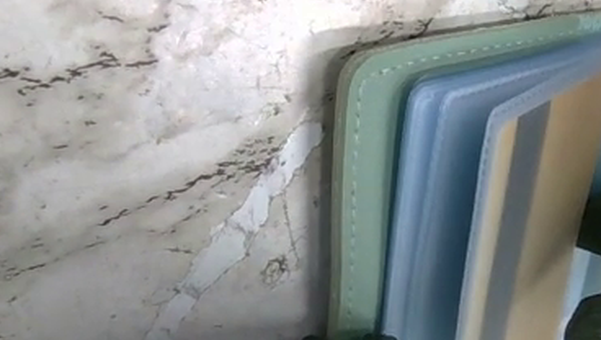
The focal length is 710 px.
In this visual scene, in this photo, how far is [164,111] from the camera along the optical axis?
4.36 inches

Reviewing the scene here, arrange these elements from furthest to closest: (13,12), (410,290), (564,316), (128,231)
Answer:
(564,316), (410,290), (128,231), (13,12)

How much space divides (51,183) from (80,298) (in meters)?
0.021

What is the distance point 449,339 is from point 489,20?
0.220 feet

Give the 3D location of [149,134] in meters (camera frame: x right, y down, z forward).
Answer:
(-0.022, -0.005, 0.111)

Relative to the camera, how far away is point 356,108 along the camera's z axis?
0.392ft

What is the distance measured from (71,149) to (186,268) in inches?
1.17

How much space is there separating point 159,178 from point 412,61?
46mm

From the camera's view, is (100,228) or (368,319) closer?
(100,228)

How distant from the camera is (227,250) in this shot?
0.127m

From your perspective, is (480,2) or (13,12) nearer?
(13,12)

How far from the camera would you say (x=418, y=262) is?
138 mm

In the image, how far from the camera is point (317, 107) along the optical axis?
124 millimetres

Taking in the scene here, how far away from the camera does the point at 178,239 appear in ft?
0.396

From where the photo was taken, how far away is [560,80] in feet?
0.448

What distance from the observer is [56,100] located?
103 millimetres

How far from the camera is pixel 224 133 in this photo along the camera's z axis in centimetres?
11.7

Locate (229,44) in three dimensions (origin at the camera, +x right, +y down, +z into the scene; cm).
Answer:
(-1.0, -1.8, 11.2)

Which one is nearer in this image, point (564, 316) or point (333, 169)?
point (333, 169)

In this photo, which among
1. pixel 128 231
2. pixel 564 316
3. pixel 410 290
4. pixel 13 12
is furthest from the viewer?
pixel 564 316

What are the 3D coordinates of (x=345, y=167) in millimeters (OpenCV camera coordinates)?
(8, 0, 123)

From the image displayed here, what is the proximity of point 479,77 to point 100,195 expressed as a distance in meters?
0.068

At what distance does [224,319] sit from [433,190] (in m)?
0.046
